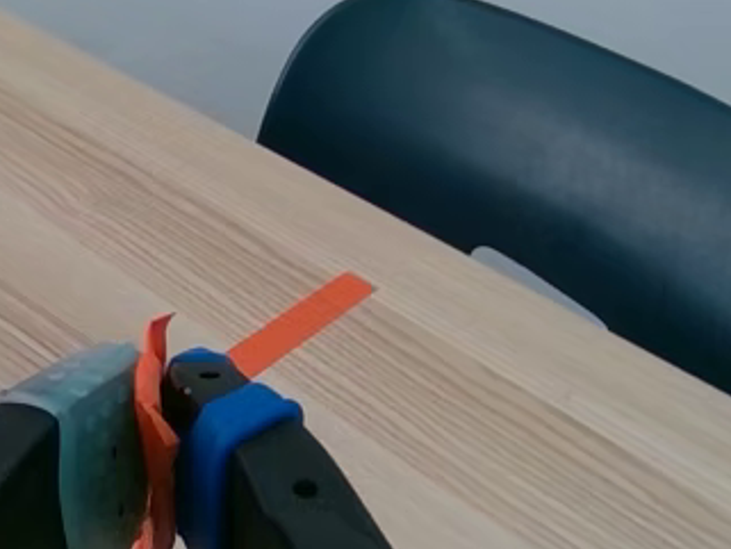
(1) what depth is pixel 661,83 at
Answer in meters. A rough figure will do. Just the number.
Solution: 0.55
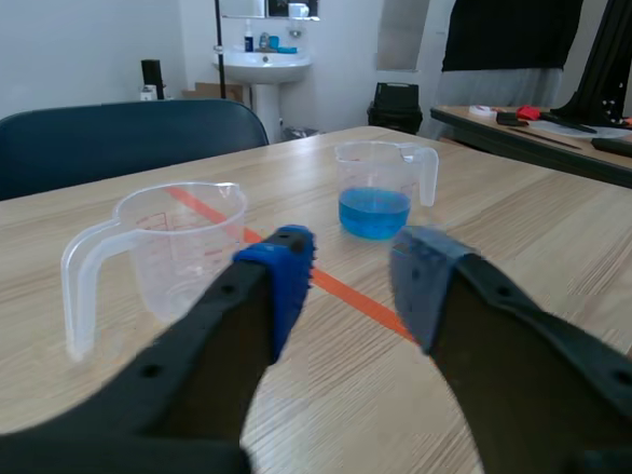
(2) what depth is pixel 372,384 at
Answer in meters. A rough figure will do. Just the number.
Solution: 0.27
